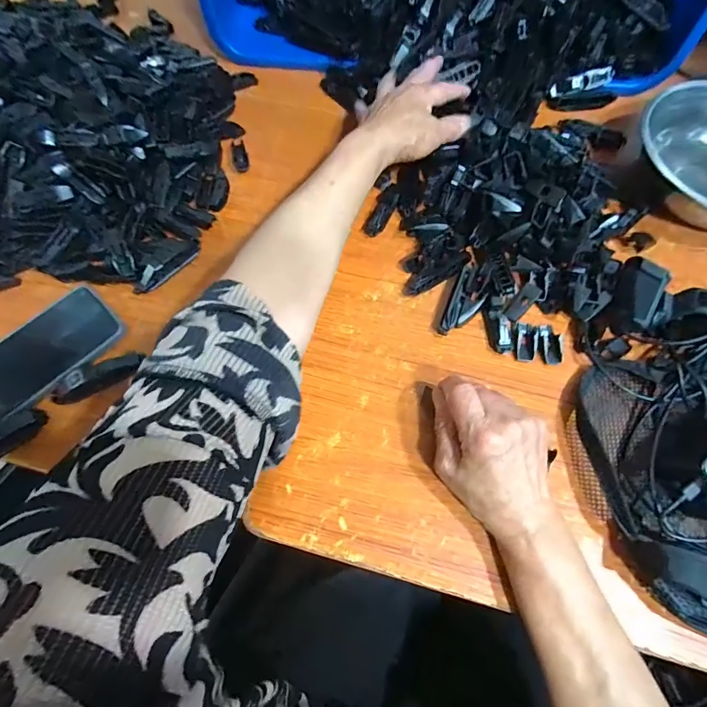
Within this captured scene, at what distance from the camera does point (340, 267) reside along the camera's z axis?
1.388ft

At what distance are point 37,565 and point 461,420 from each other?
0.250 m

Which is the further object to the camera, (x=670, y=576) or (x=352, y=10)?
(x=352, y=10)

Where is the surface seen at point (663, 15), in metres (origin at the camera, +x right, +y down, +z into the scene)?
(0.378, -0.413, 0.496)

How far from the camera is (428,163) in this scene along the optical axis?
0.459m

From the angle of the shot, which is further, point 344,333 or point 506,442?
point 344,333

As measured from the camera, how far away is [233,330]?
0.225m

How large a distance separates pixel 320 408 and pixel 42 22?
611 mm

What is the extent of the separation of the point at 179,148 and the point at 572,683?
1.968ft

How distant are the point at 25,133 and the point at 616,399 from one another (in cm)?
64.1

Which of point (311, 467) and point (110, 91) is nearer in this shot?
point (311, 467)

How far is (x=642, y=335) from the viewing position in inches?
15.85

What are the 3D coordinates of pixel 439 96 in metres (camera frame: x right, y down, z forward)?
(0.089, -0.269, 0.424)

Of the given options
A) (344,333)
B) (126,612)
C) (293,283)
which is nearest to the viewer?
(126,612)

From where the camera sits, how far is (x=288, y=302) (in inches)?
10.37

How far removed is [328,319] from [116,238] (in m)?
0.238

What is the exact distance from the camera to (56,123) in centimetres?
42.6

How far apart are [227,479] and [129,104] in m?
0.487

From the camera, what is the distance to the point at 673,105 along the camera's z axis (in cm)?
45.0

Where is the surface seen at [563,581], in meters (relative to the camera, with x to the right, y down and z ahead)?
(0.147, 0.159, 0.283)

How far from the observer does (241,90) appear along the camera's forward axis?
54.5 centimetres

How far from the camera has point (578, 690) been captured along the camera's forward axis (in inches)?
10.40

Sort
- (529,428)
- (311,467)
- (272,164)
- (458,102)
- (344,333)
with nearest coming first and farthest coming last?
(529,428), (311,467), (344,333), (458,102), (272,164)
